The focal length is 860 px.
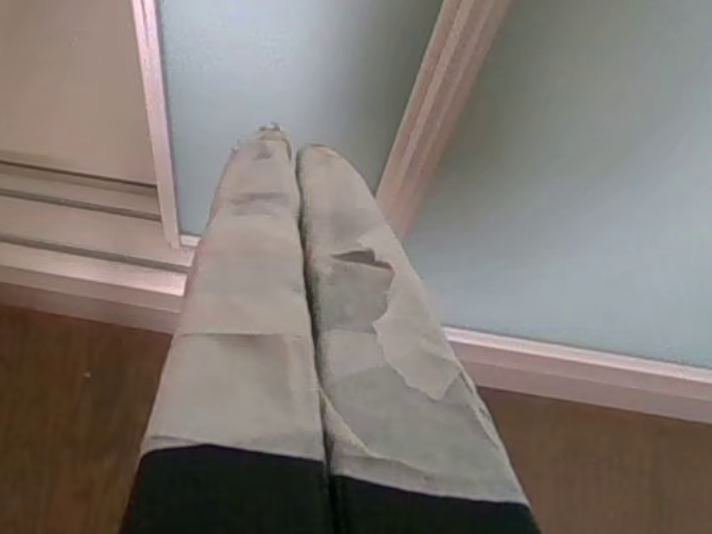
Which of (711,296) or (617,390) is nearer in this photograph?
(711,296)

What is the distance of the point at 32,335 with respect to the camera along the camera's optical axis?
72.4cm

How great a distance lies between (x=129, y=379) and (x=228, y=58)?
370 mm

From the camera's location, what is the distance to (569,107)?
41.8 centimetres

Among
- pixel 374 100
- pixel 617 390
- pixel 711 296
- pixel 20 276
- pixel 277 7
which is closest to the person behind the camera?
pixel 277 7

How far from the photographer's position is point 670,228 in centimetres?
51.7

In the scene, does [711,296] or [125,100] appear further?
[125,100]

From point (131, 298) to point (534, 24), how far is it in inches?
17.24

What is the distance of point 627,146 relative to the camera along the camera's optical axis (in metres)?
0.444

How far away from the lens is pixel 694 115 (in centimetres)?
41.8

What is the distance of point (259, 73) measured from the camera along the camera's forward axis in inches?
17.91

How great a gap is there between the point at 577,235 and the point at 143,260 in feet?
1.135

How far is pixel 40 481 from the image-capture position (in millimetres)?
681

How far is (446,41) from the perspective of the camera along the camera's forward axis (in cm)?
39.0

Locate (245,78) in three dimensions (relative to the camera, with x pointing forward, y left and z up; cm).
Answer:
(46.3, 6.3, 10.5)

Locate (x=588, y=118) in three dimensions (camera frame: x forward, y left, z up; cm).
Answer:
(42.6, -10.8, 7.2)

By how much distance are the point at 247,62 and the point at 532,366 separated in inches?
15.52

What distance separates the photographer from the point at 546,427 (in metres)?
0.782

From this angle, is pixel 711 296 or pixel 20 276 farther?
pixel 20 276

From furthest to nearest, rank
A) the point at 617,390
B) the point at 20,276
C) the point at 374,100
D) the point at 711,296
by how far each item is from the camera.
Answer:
the point at 617,390 > the point at 20,276 > the point at 711,296 > the point at 374,100

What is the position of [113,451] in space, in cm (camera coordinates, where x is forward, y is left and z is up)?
(69.9, 20.6, -15.5)

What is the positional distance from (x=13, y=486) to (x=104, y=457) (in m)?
0.077

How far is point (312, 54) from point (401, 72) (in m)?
0.046
